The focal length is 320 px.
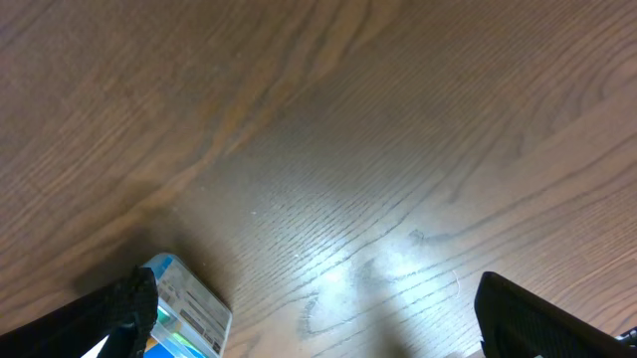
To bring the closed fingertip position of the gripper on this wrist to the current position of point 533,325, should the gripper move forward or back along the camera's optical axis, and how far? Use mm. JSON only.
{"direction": "back", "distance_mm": 24}

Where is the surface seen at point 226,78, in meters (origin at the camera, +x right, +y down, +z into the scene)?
(-0.081, -0.090, 0.292)

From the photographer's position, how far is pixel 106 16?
27.7 centimetres

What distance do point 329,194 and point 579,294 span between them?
0.307 metres

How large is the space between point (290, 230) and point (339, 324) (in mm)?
132

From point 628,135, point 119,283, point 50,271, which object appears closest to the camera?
point 119,283

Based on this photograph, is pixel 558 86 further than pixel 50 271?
No

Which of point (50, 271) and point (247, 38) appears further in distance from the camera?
point (50, 271)

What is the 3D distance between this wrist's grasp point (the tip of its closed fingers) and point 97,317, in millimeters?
54

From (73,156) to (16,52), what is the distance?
100 mm

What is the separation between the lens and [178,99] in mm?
298

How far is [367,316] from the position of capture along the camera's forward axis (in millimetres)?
369

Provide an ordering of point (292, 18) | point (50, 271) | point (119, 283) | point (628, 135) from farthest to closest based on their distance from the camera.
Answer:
point (50, 271)
point (628, 135)
point (292, 18)
point (119, 283)

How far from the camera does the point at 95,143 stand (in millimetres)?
310

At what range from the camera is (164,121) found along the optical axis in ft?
0.997

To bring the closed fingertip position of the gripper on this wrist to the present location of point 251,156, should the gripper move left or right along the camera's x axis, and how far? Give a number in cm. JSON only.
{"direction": "left", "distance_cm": 6.2}

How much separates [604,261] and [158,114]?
48.6cm

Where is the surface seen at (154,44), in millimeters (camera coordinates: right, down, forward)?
(-142, -118, 284)

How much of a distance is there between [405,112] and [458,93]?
5.1cm

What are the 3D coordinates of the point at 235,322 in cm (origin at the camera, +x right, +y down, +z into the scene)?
(-9.3, 16.8, 37.2)

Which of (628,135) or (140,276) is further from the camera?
(628,135)

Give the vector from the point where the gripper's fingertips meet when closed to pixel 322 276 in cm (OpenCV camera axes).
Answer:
(0.8, 7.4, 25.9)

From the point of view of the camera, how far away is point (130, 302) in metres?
0.082

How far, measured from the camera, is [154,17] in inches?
10.92

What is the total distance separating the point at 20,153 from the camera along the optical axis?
1.025 ft

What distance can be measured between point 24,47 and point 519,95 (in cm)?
44.9

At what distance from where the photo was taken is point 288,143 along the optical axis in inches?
12.18
